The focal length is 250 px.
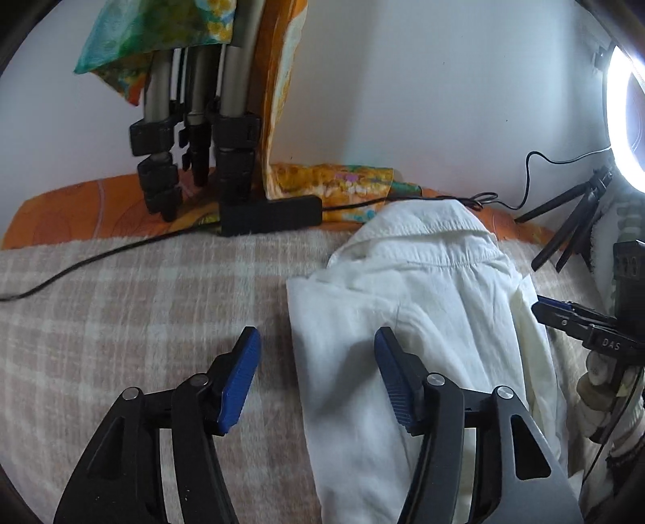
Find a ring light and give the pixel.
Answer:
(624, 120)

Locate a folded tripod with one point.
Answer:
(193, 133)

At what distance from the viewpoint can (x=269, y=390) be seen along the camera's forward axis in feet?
0.331

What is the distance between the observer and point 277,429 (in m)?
0.091

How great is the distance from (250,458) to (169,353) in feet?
0.200

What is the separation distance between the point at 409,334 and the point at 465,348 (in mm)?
44

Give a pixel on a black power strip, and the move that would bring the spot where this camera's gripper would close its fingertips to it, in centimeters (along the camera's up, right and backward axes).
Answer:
(274,215), offset (6.7, -2.7, -1.6)

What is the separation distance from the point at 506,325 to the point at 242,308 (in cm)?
17.4

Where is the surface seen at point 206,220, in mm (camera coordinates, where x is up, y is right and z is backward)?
(30, -71, -143)

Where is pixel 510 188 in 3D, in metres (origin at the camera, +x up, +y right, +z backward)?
(0.129, 0.308, -0.296)

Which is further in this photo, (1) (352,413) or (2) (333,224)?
(2) (333,224)

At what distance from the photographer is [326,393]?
10.1 cm

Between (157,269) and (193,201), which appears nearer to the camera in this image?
(157,269)

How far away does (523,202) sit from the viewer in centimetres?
31.7

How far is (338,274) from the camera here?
0.453 ft

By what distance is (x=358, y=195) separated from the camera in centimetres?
17.4

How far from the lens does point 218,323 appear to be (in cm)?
11.2

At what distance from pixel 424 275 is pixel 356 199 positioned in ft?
0.235

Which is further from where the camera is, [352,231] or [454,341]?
[352,231]

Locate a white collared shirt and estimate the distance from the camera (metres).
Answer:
(423, 306), 0.138 metres

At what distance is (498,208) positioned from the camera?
28.1 cm

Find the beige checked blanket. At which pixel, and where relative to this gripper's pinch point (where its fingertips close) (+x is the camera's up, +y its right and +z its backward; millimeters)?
(141,302), offset (16, -94, 24)
